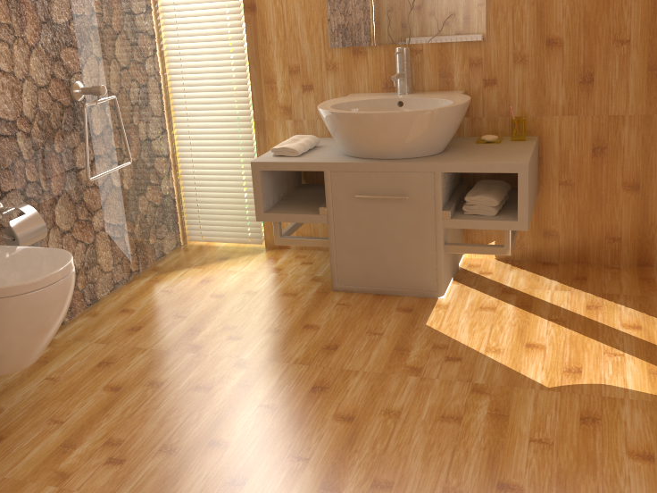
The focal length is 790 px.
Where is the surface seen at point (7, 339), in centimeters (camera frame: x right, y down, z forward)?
(-96, 28, 233)

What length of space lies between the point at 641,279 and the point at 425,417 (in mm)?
1413

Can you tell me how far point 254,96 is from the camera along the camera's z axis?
3779mm

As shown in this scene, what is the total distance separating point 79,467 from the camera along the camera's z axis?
2270mm

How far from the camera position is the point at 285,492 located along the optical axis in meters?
2.11

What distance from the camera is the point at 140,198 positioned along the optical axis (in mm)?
3712

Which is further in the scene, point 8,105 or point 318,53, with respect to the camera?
point 318,53

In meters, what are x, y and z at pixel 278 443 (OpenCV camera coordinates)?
(-0.15, 0.58, 2.34)

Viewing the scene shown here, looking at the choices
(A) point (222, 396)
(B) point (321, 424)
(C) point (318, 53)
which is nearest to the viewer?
(B) point (321, 424)

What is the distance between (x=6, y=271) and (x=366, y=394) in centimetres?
119

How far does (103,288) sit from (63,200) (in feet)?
1.60

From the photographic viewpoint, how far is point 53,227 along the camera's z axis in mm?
3106

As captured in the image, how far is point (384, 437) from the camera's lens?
2338mm

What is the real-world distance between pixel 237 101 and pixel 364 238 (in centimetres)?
103

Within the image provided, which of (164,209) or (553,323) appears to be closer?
(553,323)

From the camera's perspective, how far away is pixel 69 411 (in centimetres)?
258

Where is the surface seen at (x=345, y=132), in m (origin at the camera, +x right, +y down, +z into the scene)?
(0.07, -0.46, 3.20)

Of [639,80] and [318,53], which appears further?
[318,53]

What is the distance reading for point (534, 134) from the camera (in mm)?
3436

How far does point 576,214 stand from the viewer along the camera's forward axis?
3.50 meters

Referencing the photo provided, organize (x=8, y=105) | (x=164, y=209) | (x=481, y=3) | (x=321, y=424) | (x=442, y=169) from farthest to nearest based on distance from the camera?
(x=164, y=209) → (x=481, y=3) → (x=442, y=169) → (x=8, y=105) → (x=321, y=424)

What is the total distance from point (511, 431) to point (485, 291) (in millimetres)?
1060

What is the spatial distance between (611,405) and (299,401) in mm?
950
